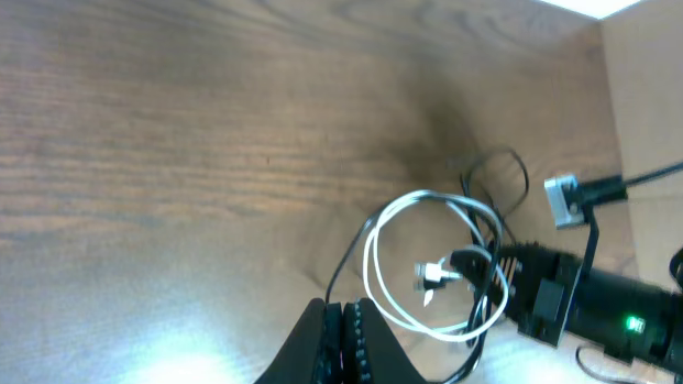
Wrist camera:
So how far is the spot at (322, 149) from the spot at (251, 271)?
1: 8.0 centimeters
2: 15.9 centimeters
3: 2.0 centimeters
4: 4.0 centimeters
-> 2: 15.9 centimeters
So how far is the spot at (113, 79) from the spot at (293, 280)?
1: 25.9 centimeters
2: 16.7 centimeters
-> 1: 25.9 centimeters
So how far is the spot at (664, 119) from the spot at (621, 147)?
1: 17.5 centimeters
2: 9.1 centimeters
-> 2: 9.1 centimeters
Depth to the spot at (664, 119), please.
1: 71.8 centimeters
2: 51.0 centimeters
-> 1: 71.8 centimeters
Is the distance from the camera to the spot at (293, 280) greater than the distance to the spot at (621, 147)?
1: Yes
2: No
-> 2: No
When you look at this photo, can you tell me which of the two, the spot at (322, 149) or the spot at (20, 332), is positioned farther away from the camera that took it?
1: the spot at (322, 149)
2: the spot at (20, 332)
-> 1: the spot at (322, 149)
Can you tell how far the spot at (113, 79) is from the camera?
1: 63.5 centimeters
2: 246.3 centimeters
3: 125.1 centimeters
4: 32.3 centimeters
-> 4: 32.3 centimeters
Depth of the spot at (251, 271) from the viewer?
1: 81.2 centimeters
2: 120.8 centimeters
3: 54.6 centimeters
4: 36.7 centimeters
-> 4: 36.7 centimeters
